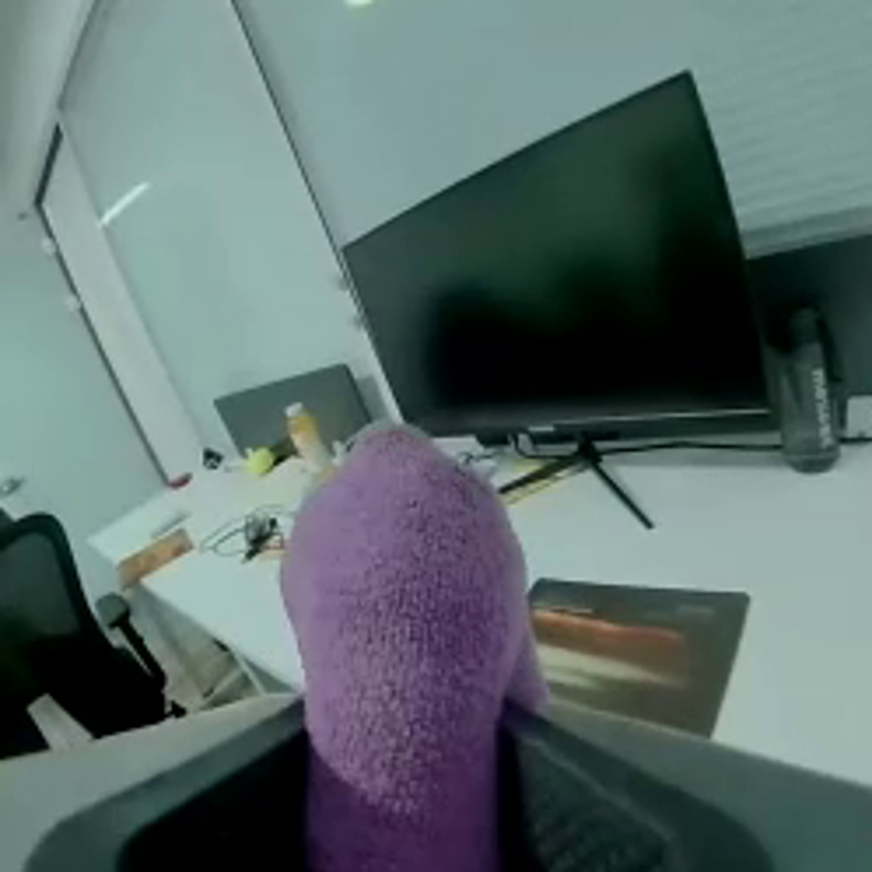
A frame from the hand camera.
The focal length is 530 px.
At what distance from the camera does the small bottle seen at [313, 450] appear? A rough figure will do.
50 in
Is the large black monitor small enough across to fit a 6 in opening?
no
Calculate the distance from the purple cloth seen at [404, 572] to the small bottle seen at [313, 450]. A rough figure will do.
47 in
